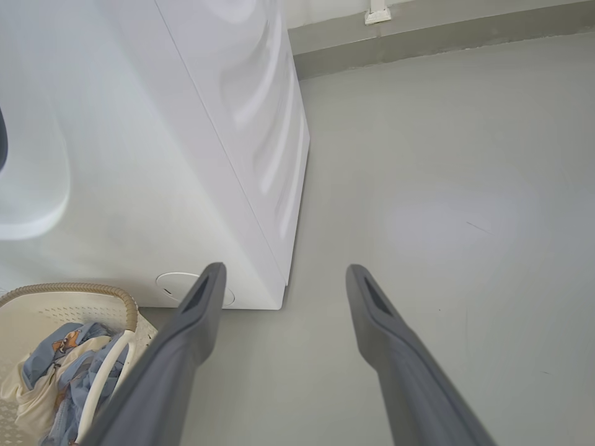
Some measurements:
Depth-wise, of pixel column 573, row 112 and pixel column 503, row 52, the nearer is pixel column 573, row 112.
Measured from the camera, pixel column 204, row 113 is two hundred thirty-five millimetres away.
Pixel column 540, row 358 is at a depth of three hundred twenty-nine millimetres.
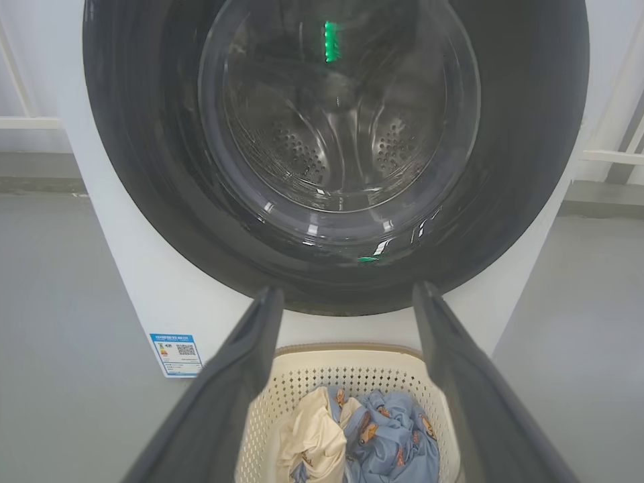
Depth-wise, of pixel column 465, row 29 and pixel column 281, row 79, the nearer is pixel column 465, row 29.
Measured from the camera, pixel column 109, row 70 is three hundred five millimetres away.
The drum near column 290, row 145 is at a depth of four hundred nine millimetres.
